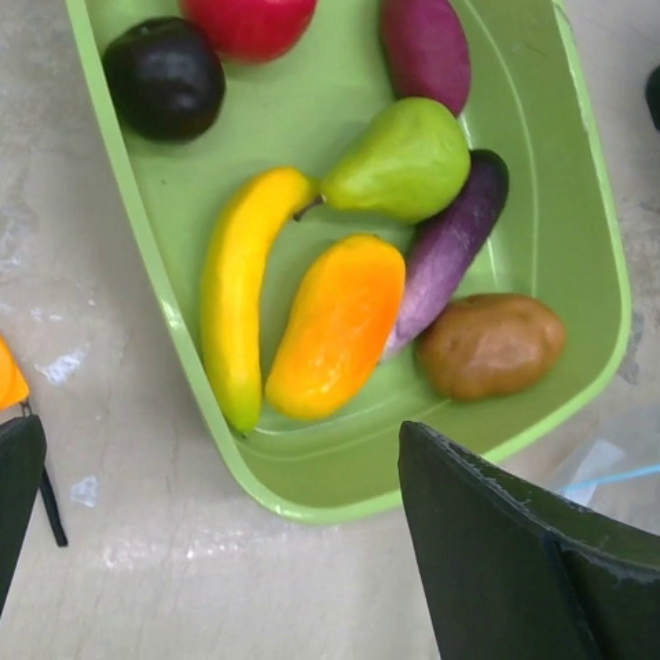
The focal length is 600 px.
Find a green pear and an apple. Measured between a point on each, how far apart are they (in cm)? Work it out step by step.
Green pear: at (396, 178), depth: about 32.7 cm
Apple: at (255, 28), depth: about 30.9 cm
Offset across the image: about 10.8 cm
Depth offset = 32.7 - 30.9 = 1.8 cm
Distance = sqrt(offset across the image^2 + depth offset^2) = sqrt(10.8^2 + 1.8^2) = 10.9 cm
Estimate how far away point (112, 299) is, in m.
0.337
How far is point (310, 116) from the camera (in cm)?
37.5
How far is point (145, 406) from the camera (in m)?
0.342
